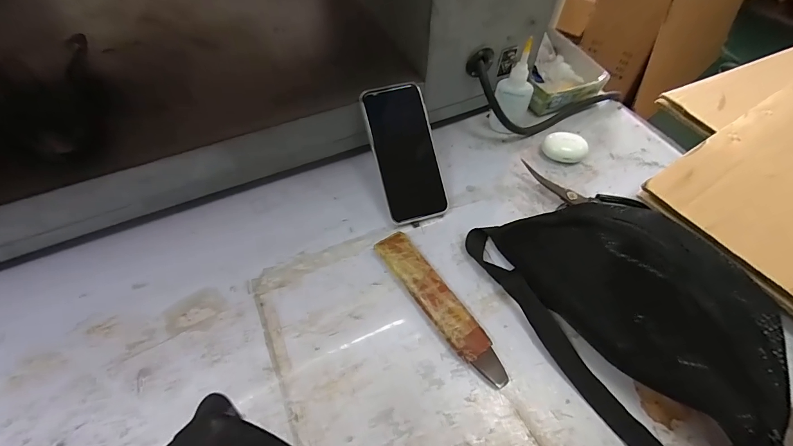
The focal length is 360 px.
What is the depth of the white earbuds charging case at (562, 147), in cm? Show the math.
Opposite edges: (541, 143), (589, 150)
Actual size ≈ 6.7 cm
Size in the image = √((589 − 541)² + (150 − 143)²) = 49 px
Distance = focal length × actual size / size in the image = 360 × 6.7 / 49 = 49.2 cm
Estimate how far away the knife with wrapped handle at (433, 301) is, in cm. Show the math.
Opposite edges: (386, 237), (505, 385)
Actual size ≈ 19.7 cm
Size in the image = √((505 − 386)² + (385 − 237)²) = 190 px
Distance = focal length × actual size / size in the image = 360 × 19.7 / 190 = 37.3 cm
